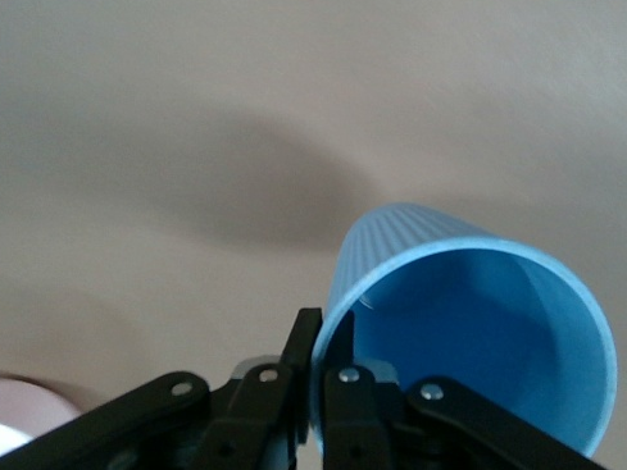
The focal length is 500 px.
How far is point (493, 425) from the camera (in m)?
0.10
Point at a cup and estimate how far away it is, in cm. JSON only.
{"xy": [454, 300], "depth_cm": 23.9}
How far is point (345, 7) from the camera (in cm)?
25.4
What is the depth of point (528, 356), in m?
0.18
